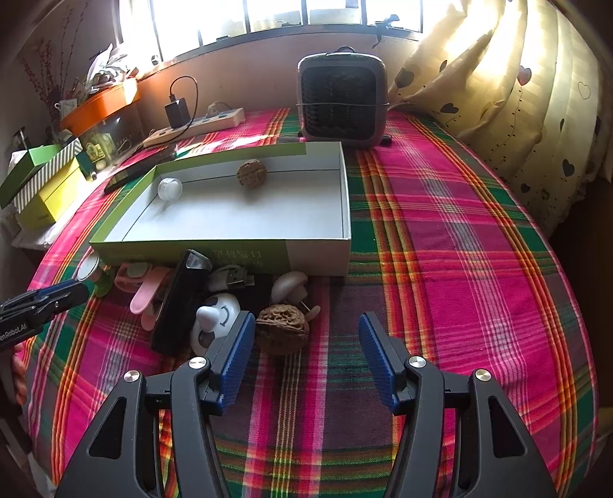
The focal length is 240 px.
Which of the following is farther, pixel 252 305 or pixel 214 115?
pixel 214 115

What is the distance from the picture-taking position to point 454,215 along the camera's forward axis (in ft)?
0.631

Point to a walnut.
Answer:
(282,328)

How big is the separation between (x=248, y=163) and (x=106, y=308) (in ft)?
0.651

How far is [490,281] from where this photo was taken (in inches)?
5.58

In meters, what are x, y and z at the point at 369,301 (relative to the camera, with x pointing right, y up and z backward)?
(0.041, -0.029, -0.145)

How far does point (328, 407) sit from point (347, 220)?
0.355 feet

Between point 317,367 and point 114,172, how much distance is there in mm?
582

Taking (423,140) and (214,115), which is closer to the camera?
(423,140)

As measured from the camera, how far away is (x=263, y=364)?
0.124 meters

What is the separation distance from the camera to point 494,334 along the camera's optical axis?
0.115m

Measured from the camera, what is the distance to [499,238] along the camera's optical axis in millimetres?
168

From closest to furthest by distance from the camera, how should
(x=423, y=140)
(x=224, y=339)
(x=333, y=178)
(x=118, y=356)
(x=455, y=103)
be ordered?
(x=224, y=339) < (x=118, y=356) < (x=333, y=178) < (x=423, y=140) < (x=455, y=103)

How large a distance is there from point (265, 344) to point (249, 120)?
47.9cm

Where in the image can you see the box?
(343, 199)

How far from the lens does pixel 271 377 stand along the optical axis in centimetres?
11.9

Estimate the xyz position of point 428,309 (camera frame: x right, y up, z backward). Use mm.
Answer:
(81, -35, -136)

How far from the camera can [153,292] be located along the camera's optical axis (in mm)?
135

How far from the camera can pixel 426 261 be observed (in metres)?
0.161
